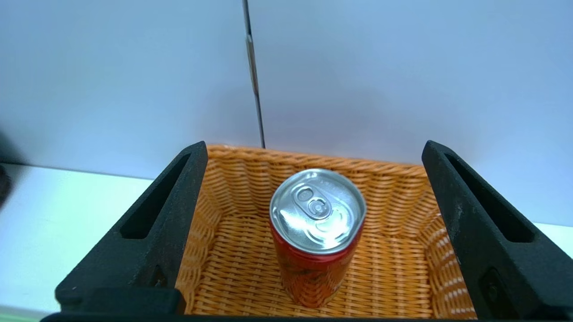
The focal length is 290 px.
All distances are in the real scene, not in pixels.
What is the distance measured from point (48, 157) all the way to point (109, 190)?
0.089m

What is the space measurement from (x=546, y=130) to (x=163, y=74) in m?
0.313

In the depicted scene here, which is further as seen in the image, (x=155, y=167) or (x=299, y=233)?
(x=155, y=167)

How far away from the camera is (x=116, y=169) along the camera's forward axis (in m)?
0.372

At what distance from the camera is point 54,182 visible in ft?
1.236

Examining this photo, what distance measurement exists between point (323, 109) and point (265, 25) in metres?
0.082

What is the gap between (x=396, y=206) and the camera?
0.297 m

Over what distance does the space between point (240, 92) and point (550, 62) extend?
0.216 meters

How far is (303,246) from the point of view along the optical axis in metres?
0.158

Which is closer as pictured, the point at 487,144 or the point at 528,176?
the point at 487,144

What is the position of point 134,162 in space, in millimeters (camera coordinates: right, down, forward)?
(-188, -1, 352)

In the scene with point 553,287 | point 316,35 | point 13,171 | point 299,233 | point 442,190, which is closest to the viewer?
point 553,287

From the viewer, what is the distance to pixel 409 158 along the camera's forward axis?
0.915 feet

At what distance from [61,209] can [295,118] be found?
1.037ft

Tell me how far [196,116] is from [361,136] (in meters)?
0.153

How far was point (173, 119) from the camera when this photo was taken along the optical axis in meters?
0.278

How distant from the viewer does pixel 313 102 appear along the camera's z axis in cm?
23.8

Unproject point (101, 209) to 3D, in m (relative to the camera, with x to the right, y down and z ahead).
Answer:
(-0.230, 0.057, 0.355)

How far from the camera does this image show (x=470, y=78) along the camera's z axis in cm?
20.3

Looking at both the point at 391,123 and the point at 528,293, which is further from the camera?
the point at 391,123

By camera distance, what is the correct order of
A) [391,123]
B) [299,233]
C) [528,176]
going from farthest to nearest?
[528,176]
[391,123]
[299,233]

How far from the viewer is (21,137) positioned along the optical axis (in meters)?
0.341

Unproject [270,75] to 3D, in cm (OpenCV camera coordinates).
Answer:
(-1.4, -6.7, 22.3)
